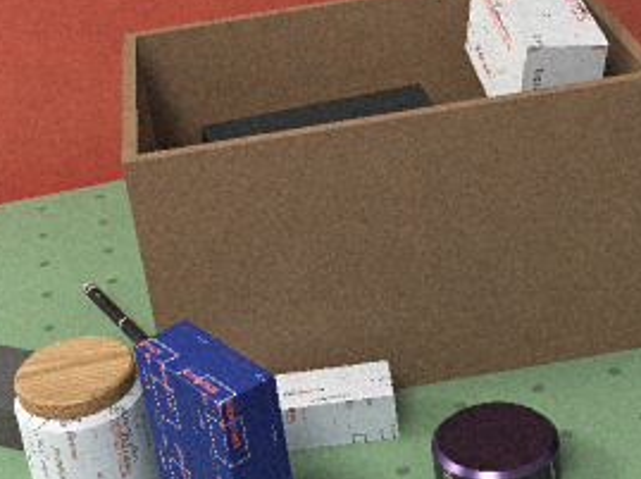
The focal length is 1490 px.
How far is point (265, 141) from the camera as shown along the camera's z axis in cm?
101.5

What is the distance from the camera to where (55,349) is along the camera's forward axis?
997 mm

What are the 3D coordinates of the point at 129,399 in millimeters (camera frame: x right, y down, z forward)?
(-123, 103, 965)

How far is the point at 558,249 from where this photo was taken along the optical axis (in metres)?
1.081

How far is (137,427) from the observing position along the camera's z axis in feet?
3.187

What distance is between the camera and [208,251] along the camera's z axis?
104.9 cm

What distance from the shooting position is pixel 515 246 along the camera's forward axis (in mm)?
1076

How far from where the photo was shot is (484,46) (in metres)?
1.166

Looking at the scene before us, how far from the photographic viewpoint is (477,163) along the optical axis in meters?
1.041

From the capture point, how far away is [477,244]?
3.516ft

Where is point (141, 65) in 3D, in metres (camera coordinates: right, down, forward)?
(-0.151, -0.146, 1.242)

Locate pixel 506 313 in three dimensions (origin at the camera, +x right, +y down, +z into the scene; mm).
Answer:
(137, 54, 1102)
